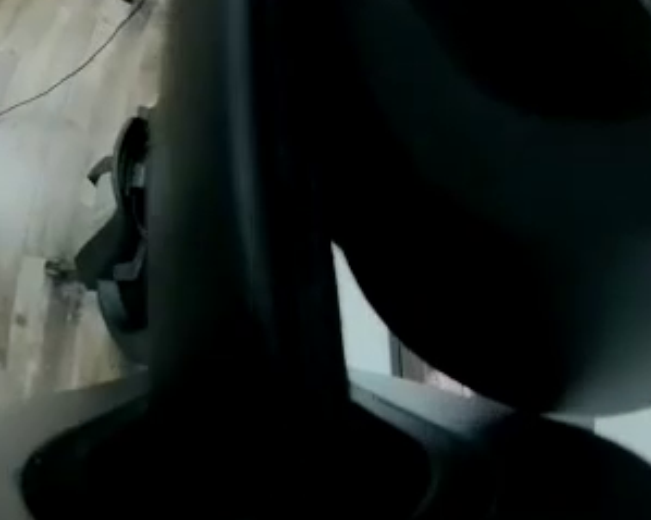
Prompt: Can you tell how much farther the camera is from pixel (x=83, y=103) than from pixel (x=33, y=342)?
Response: About 5 inches

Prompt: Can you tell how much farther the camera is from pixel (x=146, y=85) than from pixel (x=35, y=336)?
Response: About 11 inches

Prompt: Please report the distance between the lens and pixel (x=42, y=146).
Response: About 27 inches

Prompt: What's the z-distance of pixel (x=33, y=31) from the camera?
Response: About 25 inches

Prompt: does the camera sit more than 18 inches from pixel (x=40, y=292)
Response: Yep

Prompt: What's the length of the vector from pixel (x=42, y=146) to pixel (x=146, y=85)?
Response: About 18 inches

